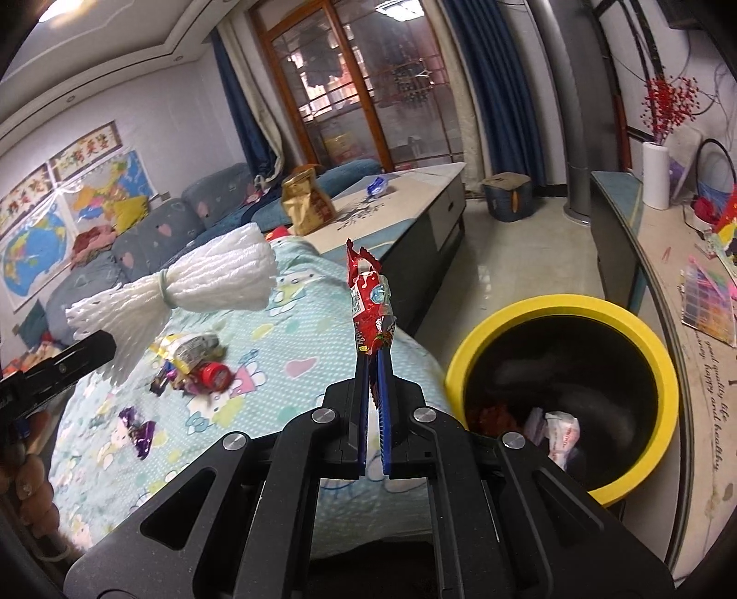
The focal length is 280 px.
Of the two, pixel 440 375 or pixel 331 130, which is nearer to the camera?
pixel 440 375

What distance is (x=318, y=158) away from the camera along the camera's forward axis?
2.69 metres

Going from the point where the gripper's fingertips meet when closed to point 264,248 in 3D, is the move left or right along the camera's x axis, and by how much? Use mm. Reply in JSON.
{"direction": "left", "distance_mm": 51}

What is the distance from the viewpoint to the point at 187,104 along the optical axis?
2324 millimetres

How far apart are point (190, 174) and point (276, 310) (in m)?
3.19

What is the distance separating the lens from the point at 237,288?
0.410 feet

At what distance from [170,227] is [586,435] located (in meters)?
3.02

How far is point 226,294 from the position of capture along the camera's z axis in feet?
0.41

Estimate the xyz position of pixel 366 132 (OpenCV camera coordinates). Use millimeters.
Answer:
(-16, -1475, 2305)

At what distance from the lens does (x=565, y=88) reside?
91.9 cm

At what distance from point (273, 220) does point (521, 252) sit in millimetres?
1598

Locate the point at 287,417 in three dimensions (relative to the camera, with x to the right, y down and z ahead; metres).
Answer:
(-0.071, 0.110, 0.227)

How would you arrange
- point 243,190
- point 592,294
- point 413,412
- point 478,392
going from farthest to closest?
point 243,190
point 592,294
point 478,392
point 413,412

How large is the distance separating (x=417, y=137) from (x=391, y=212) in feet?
5.10

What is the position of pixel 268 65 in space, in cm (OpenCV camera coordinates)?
(-100.1, -229.0, 202.5)

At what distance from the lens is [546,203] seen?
62.39 inches

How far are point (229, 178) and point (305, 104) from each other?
114.5cm

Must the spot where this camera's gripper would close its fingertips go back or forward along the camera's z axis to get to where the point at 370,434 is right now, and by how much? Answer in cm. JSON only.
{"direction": "forward", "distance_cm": 6.4}

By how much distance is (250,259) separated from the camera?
126mm

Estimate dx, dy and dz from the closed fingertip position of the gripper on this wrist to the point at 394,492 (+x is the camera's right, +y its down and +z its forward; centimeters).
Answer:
(1.8, 10.9, 4.1)

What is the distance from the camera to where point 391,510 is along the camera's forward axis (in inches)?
6.76

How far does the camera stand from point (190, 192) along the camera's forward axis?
2405 mm

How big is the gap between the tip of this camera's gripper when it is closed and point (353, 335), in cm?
16.8

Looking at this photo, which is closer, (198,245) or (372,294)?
(372,294)

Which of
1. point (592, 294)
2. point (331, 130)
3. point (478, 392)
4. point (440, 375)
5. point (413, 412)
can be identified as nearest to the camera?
point (413, 412)

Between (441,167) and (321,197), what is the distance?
0.73 m
